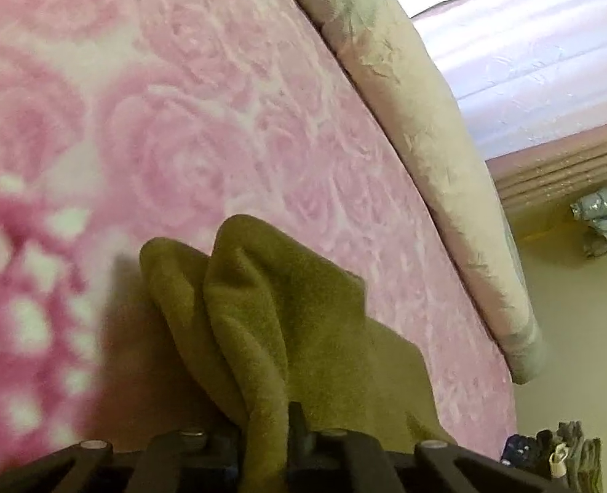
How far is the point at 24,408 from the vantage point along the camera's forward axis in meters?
0.113

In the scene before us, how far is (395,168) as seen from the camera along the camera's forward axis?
2.292 feet

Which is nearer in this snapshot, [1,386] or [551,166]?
[1,386]

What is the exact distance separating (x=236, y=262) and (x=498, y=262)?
3.034ft

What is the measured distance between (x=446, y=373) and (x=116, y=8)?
58.3 cm

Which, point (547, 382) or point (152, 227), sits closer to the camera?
point (152, 227)

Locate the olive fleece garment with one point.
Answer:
(270, 326)

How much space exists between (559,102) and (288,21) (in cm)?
169.0

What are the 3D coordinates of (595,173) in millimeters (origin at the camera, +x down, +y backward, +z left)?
(-387, -1870, -1393)

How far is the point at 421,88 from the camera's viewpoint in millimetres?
719

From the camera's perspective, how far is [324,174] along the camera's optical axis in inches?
16.71

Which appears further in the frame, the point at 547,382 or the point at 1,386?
the point at 547,382

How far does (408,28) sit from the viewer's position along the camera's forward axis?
806 millimetres

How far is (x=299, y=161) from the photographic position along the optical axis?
378mm

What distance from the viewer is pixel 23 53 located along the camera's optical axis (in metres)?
0.156

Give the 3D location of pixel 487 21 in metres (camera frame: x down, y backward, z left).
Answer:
(-0.874, -1.512, -0.709)

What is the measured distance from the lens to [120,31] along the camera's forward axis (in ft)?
0.724

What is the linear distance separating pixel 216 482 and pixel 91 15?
22.8 centimetres
